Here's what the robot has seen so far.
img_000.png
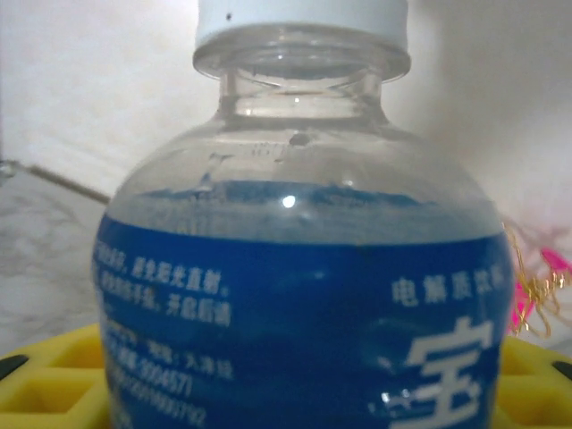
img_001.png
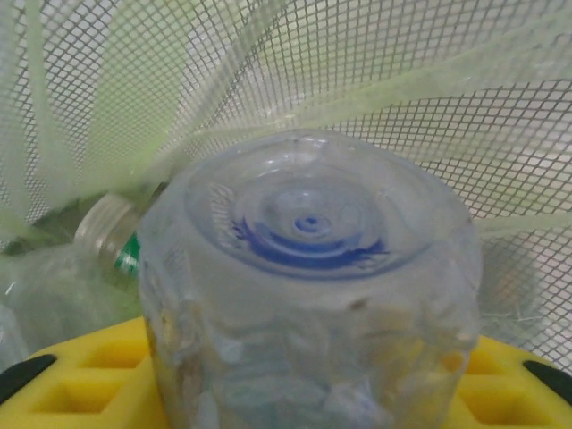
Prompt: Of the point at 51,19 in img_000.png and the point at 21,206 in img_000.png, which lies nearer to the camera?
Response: point at 51,19 in img_000.png

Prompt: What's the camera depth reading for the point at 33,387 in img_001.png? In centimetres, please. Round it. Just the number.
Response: 6

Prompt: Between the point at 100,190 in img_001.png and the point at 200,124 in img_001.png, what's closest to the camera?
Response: point at 200,124 in img_001.png

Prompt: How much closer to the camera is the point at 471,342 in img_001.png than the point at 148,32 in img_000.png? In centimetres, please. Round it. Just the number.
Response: 37

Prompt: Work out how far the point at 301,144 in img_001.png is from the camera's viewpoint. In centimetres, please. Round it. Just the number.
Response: 10

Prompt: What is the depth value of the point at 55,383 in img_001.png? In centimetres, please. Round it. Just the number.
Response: 6

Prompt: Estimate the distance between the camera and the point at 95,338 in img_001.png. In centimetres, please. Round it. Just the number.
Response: 7

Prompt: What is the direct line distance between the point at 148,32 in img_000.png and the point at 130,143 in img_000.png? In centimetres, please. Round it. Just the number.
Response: 18

